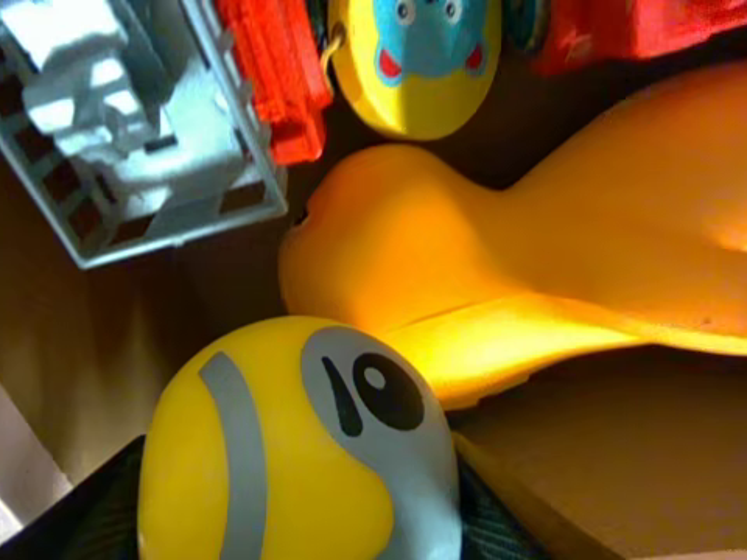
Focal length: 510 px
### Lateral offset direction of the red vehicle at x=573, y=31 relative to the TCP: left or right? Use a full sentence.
Aligning the TCP with the red vehicle at x=573, y=31 requires a shift to the right.

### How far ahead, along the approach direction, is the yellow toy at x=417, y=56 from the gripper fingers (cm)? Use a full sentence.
The gripper's remaining advance to be level with the yellow toy at x=417, y=56 is 5.5 centimetres.

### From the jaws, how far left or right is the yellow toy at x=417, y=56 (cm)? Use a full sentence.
The left-right offset of the yellow toy at x=417, y=56 with respect to the end effector is 2.7 centimetres to the right.

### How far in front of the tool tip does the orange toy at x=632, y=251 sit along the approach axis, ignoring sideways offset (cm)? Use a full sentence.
The orange toy at x=632, y=251 lies ahead of the gripper tips, along the gripper axis, by 1.6 centimetres.

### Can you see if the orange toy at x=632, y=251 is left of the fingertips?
nope

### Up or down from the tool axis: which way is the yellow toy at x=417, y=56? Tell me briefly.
It's up in the gripper's frame.

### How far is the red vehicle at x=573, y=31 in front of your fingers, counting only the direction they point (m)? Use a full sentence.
The along-axis distance from the fingertips to the red vehicle at x=573, y=31 works out to 0.043 metres.

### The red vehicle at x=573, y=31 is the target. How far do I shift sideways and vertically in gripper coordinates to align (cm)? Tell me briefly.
Shift 5.6 centimetres to the right and 7.3 centimetres up.

